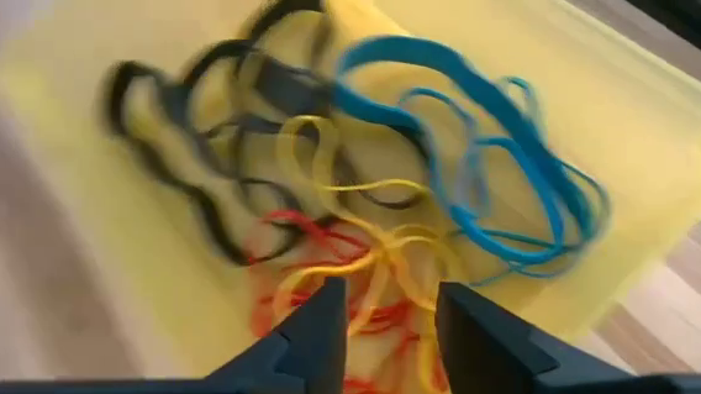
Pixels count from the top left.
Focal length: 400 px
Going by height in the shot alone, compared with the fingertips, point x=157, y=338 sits lower.
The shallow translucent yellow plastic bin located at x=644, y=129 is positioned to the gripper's right.
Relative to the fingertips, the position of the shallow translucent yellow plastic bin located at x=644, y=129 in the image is higher.
